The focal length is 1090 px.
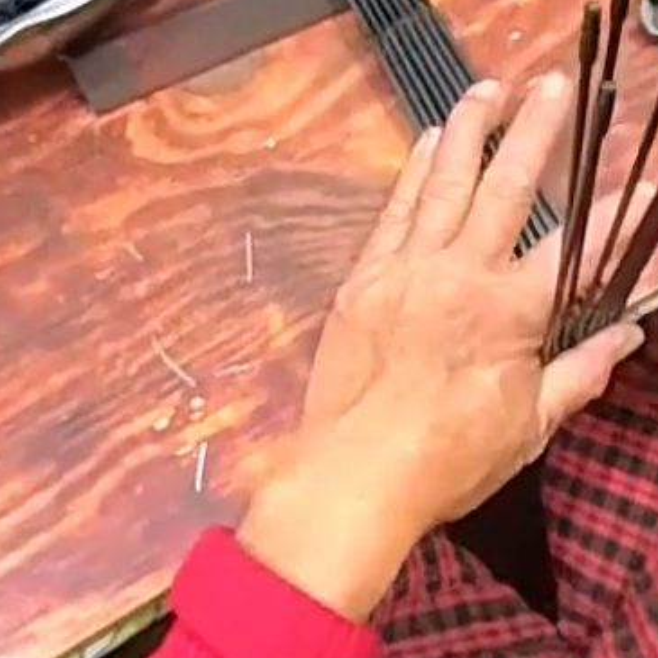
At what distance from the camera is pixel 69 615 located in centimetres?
41.1

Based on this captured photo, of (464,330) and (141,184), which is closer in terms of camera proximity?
(464,330)

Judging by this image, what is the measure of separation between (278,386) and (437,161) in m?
0.105

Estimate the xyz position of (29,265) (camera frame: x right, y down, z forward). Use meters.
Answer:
(-0.119, -0.027, 0.453)

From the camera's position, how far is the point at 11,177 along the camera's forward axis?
46.6 cm

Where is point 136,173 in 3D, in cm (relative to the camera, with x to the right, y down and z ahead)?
(-8.0, -6.5, 45.8)

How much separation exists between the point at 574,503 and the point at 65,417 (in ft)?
0.951

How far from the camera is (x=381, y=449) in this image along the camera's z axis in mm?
370

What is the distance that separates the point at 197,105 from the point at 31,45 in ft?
0.229

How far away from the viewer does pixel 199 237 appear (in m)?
0.448

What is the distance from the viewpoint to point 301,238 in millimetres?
442

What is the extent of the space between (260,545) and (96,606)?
7.8 cm

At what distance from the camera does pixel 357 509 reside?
36.2 centimetres

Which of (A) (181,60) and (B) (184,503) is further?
(A) (181,60)

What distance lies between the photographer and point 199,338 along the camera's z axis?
43.6cm

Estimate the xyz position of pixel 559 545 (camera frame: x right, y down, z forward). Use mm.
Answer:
(126, 115, 604)

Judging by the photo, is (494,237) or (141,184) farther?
(141,184)

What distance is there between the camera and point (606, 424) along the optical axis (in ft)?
1.945

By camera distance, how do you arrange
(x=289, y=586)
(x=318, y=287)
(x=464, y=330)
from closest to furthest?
(x=289, y=586)
(x=464, y=330)
(x=318, y=287)

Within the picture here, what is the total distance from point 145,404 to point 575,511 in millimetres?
270

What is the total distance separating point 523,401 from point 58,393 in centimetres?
17.7

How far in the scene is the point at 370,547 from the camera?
1.184 ft

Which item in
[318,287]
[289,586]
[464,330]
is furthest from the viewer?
[318,287]
